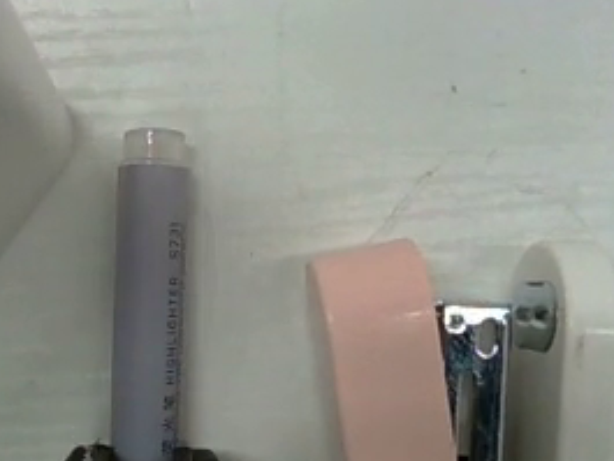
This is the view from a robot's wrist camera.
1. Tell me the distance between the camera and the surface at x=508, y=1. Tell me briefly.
The depth is 15.8 cm.
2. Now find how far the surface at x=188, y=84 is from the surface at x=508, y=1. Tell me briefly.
Straight line: 5.2 cm.
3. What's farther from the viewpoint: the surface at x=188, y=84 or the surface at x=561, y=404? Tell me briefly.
The surface at x=188, y=84, by depth.
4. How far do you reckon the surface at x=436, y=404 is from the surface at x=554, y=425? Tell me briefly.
About 1.6 cm apart.
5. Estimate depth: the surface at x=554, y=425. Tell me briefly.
Maybe 12.9 cm.
